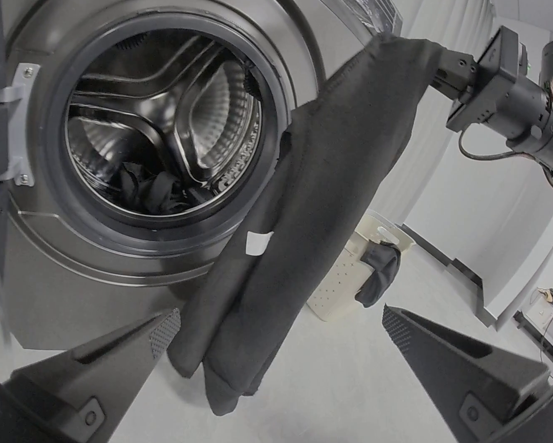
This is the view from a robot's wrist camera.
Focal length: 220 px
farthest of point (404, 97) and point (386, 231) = point (386, 231)
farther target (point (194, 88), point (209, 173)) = point (209, 173)
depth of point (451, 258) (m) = 1.900
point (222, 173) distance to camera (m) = 0.607
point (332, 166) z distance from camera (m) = 0.149
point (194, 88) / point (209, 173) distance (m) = 0.242
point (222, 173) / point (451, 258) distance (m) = 2.440
